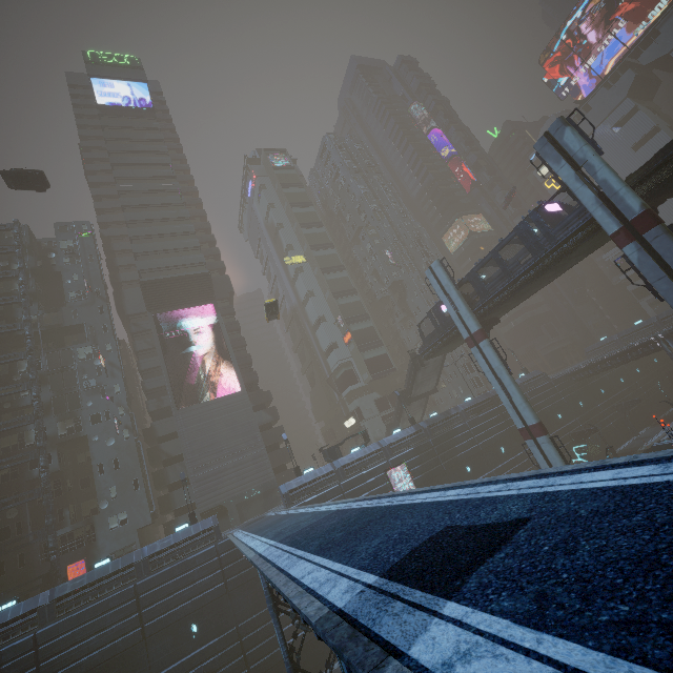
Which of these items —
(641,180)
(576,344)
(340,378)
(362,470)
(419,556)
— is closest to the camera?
(419,556)

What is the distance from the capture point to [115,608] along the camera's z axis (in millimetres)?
24719

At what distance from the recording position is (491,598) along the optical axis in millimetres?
3223

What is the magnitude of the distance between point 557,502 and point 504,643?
2839 mm

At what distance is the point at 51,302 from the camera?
4772 centimetres

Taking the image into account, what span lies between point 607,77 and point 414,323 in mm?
63657

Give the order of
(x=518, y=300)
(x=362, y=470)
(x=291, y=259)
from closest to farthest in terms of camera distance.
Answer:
(x=518, y=300) → (x=362, y=470) → (x=291, y=259)

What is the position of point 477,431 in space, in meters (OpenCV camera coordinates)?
(17.39, 11.70, 41.38)

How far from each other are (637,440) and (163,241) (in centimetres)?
7366

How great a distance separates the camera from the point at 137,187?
52219mm

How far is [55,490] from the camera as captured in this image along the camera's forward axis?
123ft

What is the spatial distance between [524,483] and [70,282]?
191ft

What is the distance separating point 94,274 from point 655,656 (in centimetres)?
6013

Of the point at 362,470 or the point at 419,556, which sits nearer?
the point at 419,556

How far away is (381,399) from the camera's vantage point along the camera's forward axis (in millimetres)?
61719

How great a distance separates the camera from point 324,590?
5539 millimetres

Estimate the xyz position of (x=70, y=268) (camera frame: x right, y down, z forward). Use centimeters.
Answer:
(-3768, -962, 4775)

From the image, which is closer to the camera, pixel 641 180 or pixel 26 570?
pixel 641 180

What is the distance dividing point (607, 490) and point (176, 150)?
269ft

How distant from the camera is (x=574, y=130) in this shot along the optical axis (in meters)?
20.9

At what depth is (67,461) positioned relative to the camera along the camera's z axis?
4044 centimetres

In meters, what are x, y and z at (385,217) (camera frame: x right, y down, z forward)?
(11.23, -27.40, 77.25)

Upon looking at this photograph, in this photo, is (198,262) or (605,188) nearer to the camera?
(605,188)
